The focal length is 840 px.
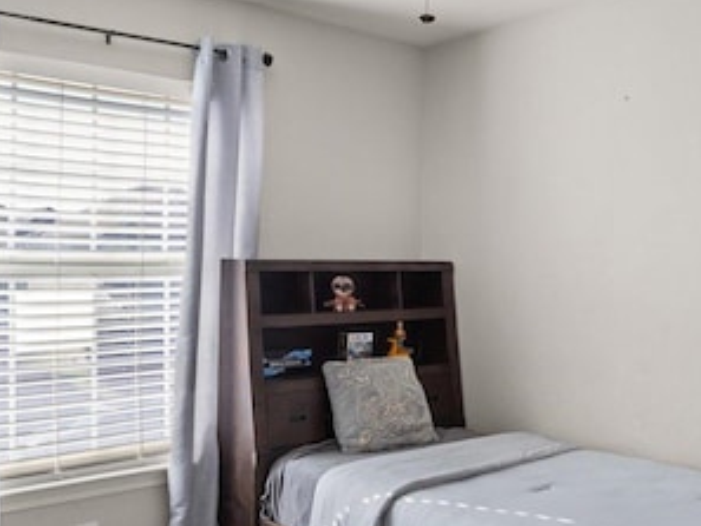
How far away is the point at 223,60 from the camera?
3557mm

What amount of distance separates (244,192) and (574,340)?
150 cm

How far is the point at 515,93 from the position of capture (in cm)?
372

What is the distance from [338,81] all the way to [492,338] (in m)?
1.38

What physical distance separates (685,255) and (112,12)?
235cm

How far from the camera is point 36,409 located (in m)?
3.31

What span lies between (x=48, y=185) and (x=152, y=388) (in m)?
0.87

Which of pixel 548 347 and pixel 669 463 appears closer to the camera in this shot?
pixel 669 463

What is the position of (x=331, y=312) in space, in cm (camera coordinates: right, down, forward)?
(-7, 20, 353)

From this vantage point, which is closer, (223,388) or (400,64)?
(223,388)

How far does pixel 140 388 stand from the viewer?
352cm

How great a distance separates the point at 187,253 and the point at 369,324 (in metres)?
0.86

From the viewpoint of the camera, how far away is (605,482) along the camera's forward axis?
2.63m

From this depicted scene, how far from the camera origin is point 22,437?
3.29 m

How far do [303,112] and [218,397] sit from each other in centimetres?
130

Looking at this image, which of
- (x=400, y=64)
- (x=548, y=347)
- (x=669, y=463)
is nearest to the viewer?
(x=669, y=463)

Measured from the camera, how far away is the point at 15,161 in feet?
10.7

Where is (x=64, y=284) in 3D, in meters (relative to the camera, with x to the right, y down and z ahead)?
(-1.04, 0.08, 3.37)

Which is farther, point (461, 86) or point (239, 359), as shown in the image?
point (461, 86)

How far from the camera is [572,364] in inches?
134

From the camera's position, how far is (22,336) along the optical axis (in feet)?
10.8

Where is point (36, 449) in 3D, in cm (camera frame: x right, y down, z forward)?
(-112, 68, 331)

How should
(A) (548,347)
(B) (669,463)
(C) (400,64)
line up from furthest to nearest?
1. (C) (400,64)
2. (A) (548,347)
3. (B) (669,463)
